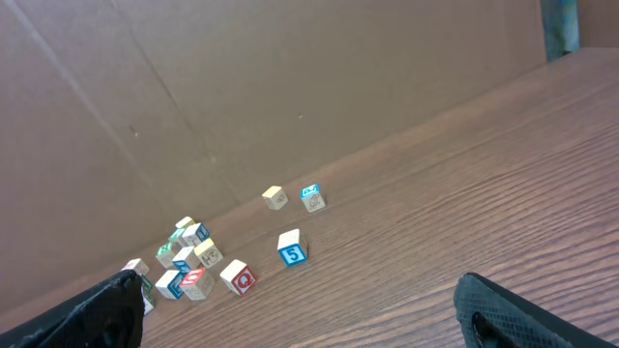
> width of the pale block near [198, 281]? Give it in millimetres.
39 mm
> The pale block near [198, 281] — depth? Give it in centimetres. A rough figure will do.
42 cm
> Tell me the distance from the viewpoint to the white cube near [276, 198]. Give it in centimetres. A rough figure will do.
55 cm
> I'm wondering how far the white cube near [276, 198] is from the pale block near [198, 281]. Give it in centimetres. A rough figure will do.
19 cm
